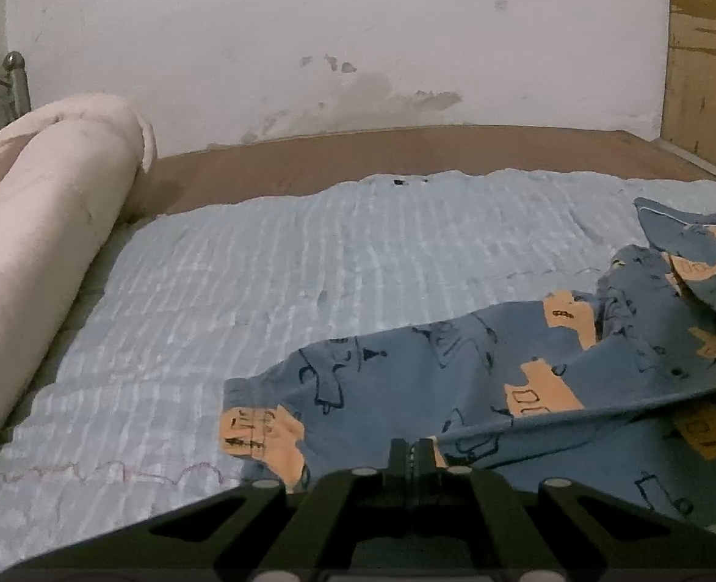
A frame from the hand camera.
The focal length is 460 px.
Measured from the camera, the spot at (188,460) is 25.6 cm away.
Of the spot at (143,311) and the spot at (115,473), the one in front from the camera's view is the spot at (115,473).
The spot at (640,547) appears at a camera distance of 5.7 cm.
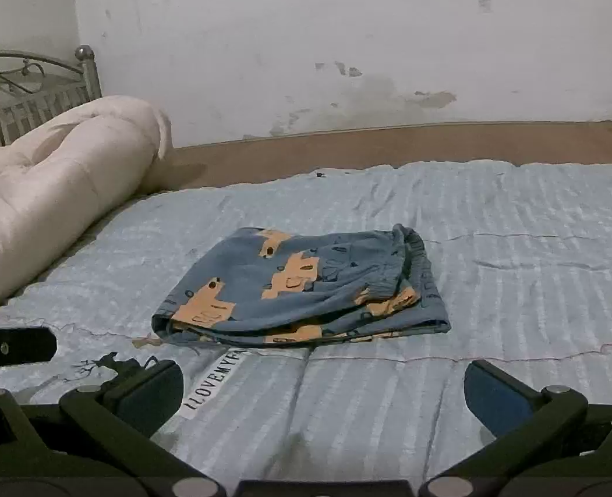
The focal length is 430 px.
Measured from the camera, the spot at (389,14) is 131.8 cm away.
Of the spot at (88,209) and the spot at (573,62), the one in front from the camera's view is the spot at (88,209).
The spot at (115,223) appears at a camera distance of 81.0 cm.
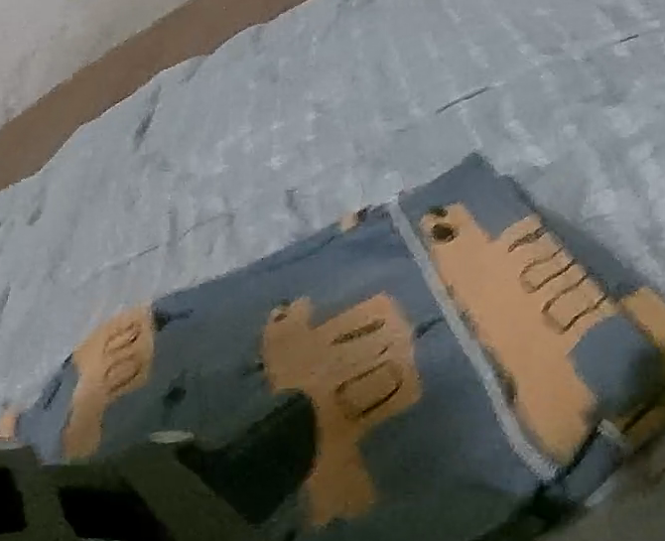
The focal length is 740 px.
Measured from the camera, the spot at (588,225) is 19.6 cm away.
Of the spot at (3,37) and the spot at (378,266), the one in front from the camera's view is the spot at (378,266).
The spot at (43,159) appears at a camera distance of 99.4 cm.
